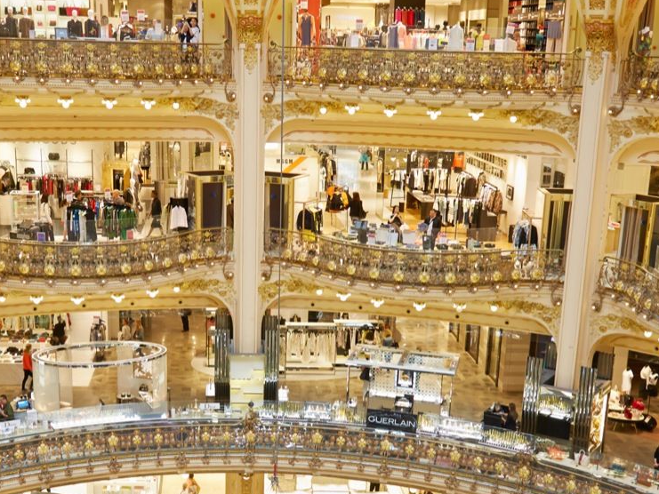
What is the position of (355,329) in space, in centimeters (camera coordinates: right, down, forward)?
(68, 231, 2889)

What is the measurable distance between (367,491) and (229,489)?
13.1ft

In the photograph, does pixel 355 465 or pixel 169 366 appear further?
pixel 169 366

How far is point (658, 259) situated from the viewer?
23.1 metres

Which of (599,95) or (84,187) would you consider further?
(84,187)

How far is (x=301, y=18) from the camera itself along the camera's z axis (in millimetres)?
24466

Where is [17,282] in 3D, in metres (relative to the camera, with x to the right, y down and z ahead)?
(-7.01, 0.82, 22.99)

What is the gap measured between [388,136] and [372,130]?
41 centimetres

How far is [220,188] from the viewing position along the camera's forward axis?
25359 millimetres

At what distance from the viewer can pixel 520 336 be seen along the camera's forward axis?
2918cm

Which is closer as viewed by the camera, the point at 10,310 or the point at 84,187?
the point at 10,310

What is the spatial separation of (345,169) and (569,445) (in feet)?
46.5

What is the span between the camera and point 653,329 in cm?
2199

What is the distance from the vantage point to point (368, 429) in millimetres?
22518

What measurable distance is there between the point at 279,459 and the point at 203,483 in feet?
19.0

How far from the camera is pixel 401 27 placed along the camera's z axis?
23.7m

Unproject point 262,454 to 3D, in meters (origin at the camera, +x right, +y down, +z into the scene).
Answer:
(-1.49, 4.60, 22.73)

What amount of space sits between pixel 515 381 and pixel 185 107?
36.1 feet

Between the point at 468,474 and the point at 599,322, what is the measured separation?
15.2 ft

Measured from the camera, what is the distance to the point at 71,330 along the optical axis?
2828cm

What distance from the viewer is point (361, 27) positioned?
89.7 feet
